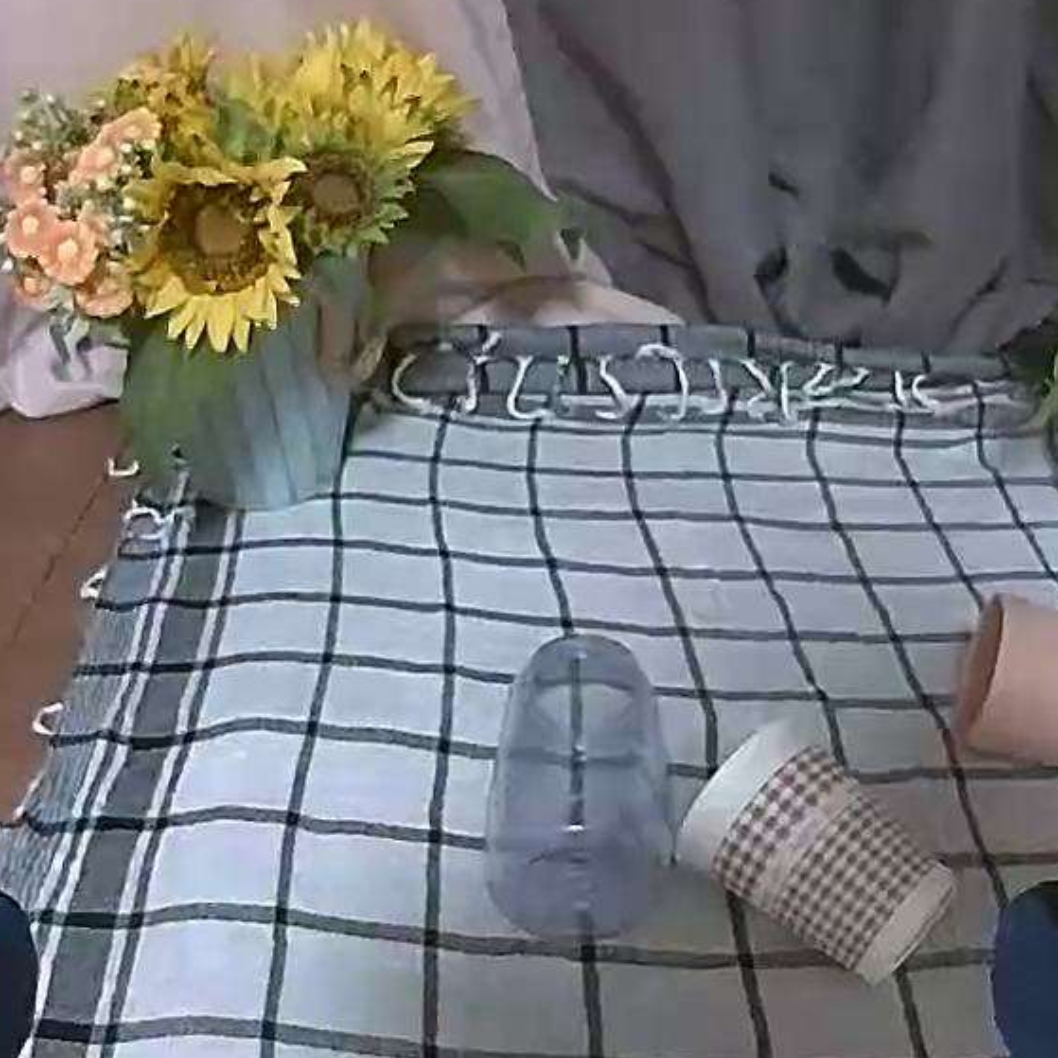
With the gripper camera fixed, should the brown checked paper cup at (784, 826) be shifted right or left to centre it horizontally?
A) left B) right

A

Is the brown checked paper cup thinner than 9.3 centimetres in width?
A) No B) Yes

B

